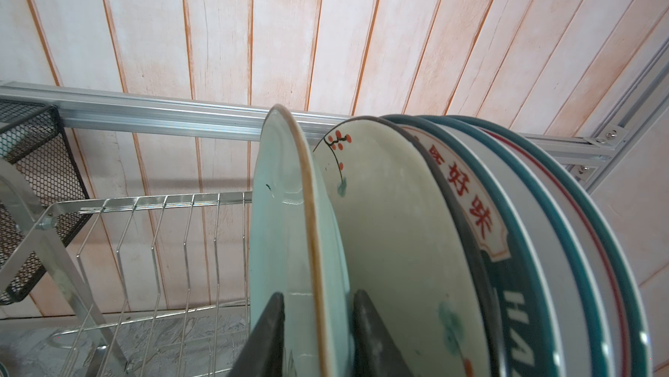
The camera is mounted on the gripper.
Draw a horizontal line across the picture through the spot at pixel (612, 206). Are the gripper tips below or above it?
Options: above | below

below

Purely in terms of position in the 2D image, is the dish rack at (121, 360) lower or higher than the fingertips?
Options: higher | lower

lower

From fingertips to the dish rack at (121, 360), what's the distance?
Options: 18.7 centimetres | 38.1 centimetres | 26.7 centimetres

38.1 centimetres

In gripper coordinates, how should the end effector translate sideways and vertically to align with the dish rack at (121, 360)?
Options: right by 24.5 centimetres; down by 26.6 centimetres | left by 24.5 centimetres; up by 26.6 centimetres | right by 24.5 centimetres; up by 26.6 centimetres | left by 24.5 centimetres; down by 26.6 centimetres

left by 24.5 centimetres; down by 26.6 centimetres

